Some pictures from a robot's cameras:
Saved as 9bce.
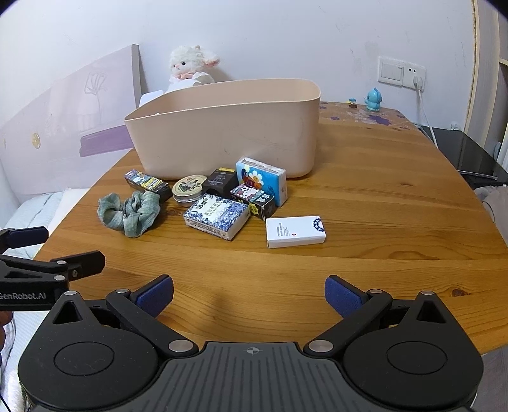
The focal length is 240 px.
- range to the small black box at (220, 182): 29.0 centimeters
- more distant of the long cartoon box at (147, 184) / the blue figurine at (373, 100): The blue figurine
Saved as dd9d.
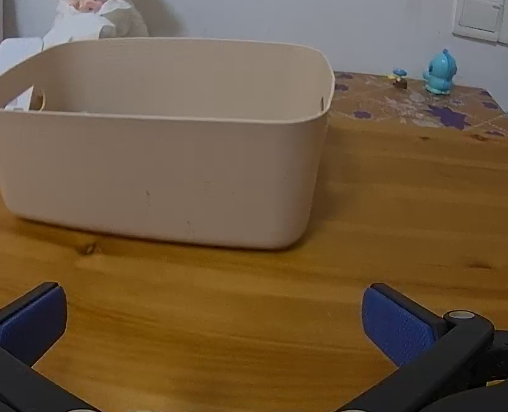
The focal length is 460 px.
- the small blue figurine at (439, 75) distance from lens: 66.2 centimeters
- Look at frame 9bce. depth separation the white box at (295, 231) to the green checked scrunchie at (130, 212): 5.2 centimeters
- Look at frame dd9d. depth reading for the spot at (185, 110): 49.4 centimeters
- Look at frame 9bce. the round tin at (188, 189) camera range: 30.7 centimeters
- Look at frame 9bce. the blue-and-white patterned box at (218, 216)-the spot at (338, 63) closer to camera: The blue-and-white patterned box at (218, 216)
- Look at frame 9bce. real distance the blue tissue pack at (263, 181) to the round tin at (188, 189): 10.4 centimeters
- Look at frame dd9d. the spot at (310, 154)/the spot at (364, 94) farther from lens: The spot at (364, 94)
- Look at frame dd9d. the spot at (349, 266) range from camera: 35.9 centimeters
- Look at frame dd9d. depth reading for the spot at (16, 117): 30.0 centimeters
